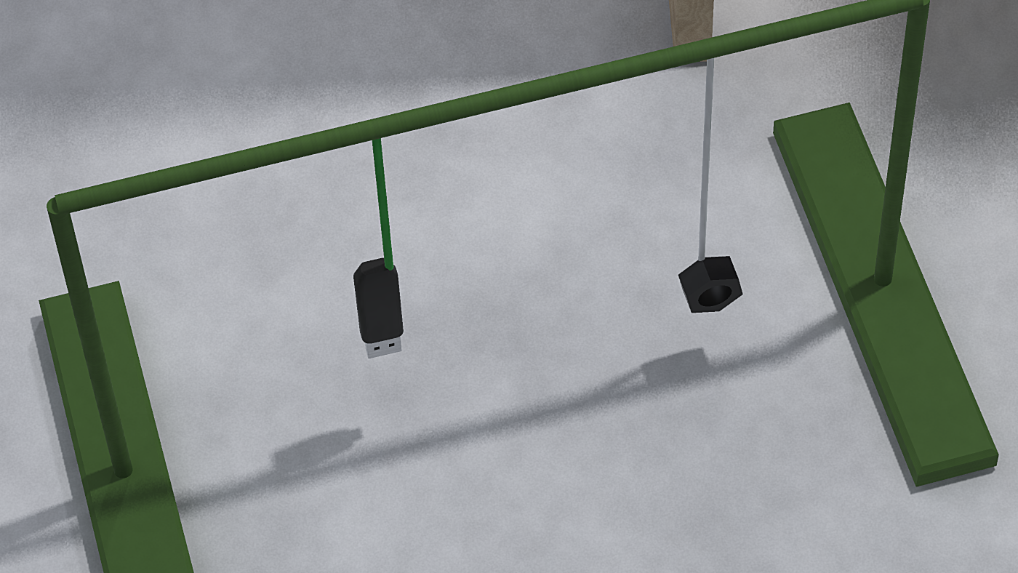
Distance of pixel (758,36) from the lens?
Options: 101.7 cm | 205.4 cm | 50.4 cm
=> 101.7 cm
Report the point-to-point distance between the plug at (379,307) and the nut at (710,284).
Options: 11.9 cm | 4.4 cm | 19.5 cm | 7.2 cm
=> 11.9 cm
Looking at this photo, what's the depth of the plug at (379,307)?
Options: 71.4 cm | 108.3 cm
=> 108.3 cm
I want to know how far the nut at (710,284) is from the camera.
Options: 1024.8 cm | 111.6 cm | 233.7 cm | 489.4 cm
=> 111.6 cm
